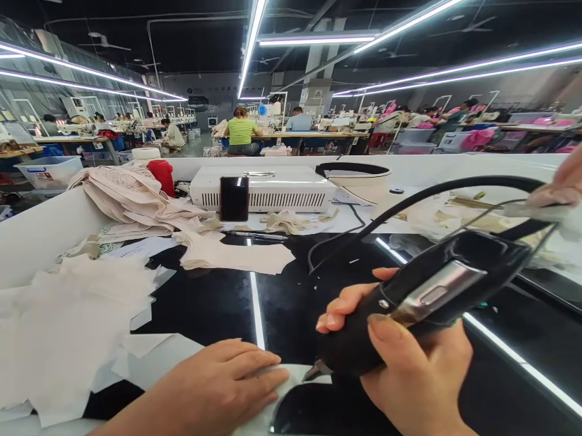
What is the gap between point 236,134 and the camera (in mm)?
2644

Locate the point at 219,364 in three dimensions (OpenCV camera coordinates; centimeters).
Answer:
(-6.4, 18.4, 18.5)

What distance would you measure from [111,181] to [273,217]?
0.416 metres

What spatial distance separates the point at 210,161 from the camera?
75.4 cm

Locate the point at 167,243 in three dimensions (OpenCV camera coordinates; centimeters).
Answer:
(-26.1, 7.1, 41.0)

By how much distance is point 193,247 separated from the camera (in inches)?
15.48

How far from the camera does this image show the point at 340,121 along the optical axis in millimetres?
3354

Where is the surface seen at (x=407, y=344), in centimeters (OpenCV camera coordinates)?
(6.1, 9.2, 14.0)

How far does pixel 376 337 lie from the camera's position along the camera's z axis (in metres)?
0.143

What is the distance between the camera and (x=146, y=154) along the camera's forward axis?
2.049ft

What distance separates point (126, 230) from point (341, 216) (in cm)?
58.0

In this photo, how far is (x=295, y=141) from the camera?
347.5 centimetres

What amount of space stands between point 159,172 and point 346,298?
627mm

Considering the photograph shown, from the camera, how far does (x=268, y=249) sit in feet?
1.484

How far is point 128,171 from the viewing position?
468mm
